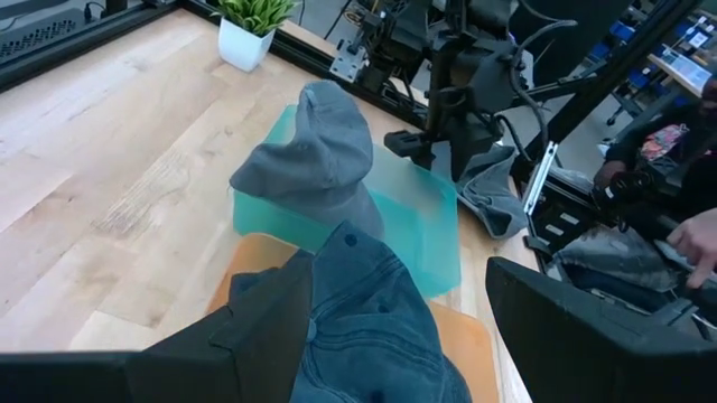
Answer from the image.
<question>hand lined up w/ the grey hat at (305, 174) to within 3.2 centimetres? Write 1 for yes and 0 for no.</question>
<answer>0</answer>
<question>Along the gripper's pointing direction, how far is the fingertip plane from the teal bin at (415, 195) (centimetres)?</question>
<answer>40.1 centimetres.</answer>
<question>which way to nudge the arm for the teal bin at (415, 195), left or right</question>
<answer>Right!</answer>
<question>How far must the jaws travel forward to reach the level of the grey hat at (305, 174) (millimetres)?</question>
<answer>200 millimetres along the approach axis.</answer>
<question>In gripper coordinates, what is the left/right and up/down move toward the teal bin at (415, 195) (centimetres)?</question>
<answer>You'd move 6.6 centimetres to the right and 11.0 centimetres down.</answer>
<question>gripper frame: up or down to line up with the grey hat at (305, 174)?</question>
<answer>For pointing at the grey hat at (305, 174), the required vertical shift in gripper coordinates is down.</answer>
